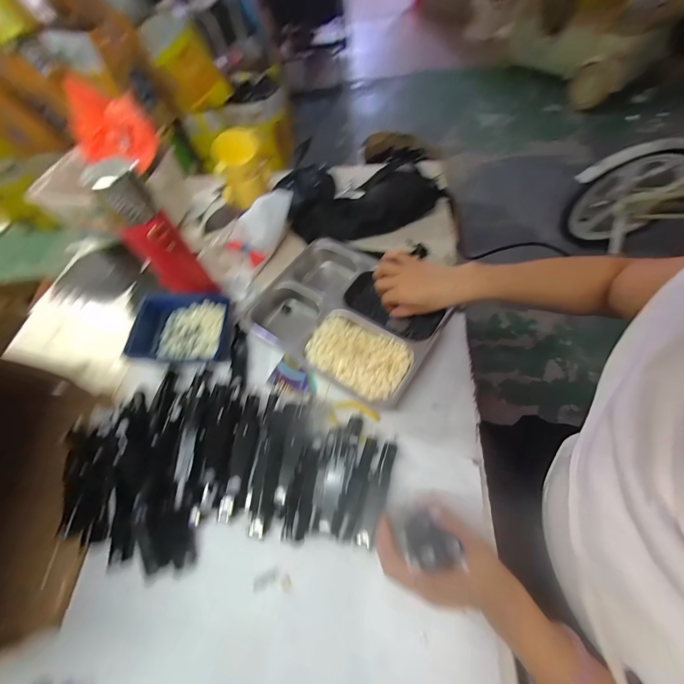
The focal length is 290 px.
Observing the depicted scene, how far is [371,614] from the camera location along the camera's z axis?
1.034 ft

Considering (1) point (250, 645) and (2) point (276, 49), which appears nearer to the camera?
(1) point (250, 645)

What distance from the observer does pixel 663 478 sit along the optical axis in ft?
0.625

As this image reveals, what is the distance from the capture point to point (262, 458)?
1.203 ft

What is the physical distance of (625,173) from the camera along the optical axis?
1.162 m

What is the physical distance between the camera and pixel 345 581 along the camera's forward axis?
0.327 metres

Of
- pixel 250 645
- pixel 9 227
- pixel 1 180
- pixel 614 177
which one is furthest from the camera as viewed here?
pixel 9 227

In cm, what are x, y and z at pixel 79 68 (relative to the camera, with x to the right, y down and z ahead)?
(-105.2, -109.9, 117.1)

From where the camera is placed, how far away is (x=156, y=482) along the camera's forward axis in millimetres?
363

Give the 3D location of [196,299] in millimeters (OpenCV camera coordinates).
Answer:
(-239, -70, 481)

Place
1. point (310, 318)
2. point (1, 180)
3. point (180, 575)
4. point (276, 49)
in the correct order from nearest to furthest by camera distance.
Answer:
1. point (180, 575)
2. point (310, 318)
3. point (1, 180)
4. point (276, 49)

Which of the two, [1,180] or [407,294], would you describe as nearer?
[407,294]

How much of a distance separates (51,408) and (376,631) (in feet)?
2.260

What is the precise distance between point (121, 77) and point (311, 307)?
4.909ft

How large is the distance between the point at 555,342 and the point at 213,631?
1260 millimetres

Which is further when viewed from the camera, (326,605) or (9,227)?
(9,227)

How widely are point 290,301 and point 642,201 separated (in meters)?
1.471

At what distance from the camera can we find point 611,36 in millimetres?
1342

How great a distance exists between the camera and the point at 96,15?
119.6 centimetres

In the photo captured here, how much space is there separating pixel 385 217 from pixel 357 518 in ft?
1.741

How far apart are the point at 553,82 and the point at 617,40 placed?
1.611 feet

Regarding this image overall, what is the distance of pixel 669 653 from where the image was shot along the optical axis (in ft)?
0.565

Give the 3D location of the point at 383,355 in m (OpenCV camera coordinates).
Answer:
(0.059, 0.020, 0.417)
